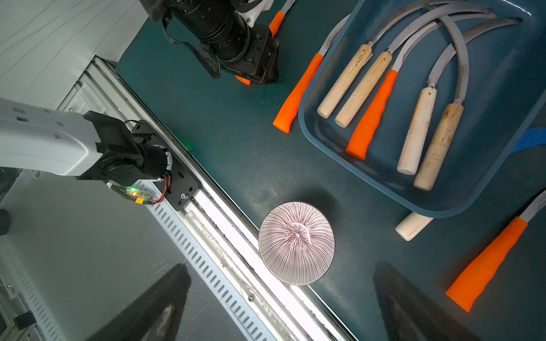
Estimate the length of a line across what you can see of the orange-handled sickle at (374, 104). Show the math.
True size: about 14.5 cm
Edges: (354, 156), (388, 71)
Size in pixels = sqrt((388 - 354)^2 + (156 - 71)^2) = 92 px
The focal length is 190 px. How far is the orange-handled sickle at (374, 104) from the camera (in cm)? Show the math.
Distance = focal length * true size / size in pixels = 190 * 14.5 / 92 = 29.9 cm
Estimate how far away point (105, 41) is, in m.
0.449
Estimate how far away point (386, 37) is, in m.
0.328
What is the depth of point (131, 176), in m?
0.303
